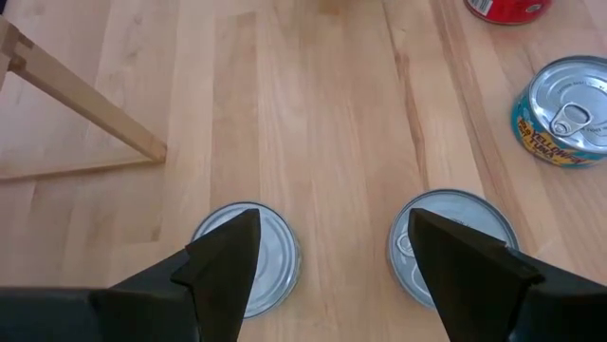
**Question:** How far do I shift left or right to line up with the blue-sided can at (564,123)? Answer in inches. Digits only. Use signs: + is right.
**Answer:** +7.3

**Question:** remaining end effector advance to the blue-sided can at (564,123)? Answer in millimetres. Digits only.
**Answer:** 133

